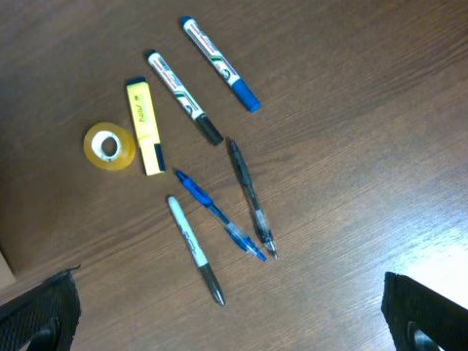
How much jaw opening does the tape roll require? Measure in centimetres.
5.9 cm
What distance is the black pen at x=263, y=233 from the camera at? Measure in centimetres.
35.8 cm
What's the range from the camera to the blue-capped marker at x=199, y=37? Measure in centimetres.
36.8 cm
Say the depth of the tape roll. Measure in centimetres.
36.7 cm
